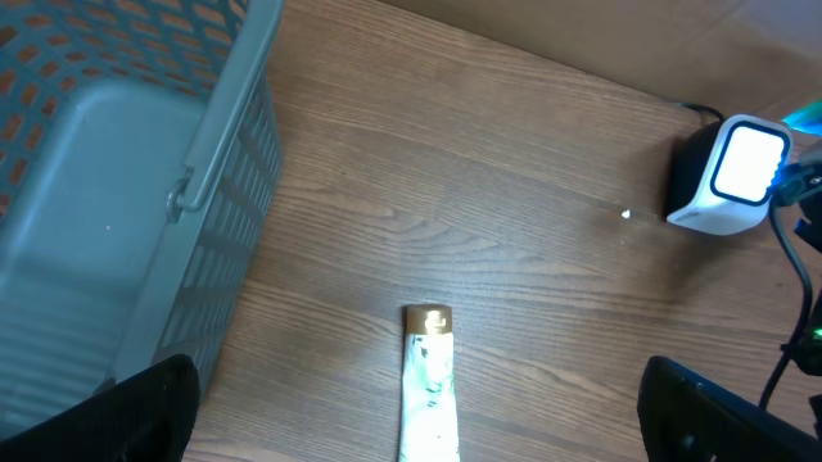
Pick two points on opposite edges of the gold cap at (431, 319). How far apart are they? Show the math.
Physical size ≈ 4.7 cm
Edges: (406, 319), (451, 319)
Size in pixels = 451 − 406 = 45 px
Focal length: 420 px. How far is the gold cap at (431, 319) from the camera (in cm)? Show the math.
Distance = focal length × physical size / size in pixels = 420 × 4.7 / 45 = 43.9 cm
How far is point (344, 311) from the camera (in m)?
0.458
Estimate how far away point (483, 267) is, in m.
0.486
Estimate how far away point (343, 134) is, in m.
0.488
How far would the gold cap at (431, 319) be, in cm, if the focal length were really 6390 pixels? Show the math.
Distance = focal length × physical size / size in pixels = 6390 × 4.7 / 45 = 667.4 cm
